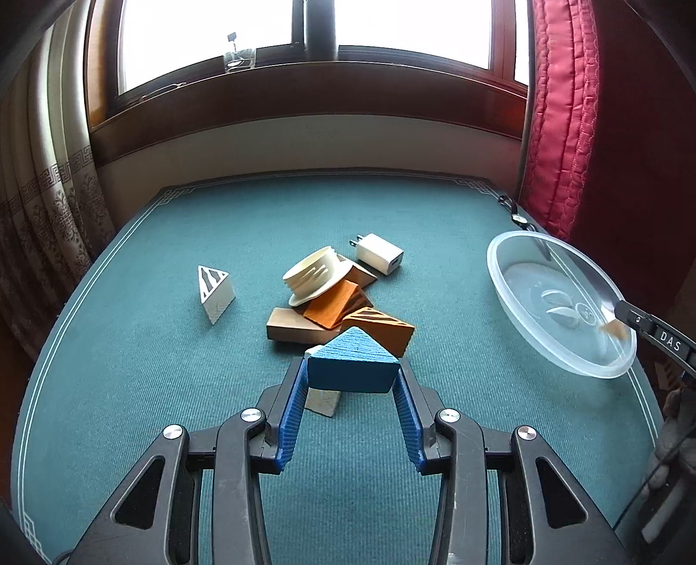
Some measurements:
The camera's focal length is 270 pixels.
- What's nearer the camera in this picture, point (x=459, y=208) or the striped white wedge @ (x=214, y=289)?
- the striped white wedge @ (x=214, y=289)
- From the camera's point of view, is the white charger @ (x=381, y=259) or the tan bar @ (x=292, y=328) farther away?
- the white charger
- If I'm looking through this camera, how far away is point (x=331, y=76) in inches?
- 14.6 in
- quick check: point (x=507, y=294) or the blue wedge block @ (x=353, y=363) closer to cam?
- the blue wedge block @ (x=353, y=363)
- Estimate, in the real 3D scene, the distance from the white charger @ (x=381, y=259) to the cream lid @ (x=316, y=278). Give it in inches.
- 3.4 in
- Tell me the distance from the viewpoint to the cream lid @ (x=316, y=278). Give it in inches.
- 8.2 in
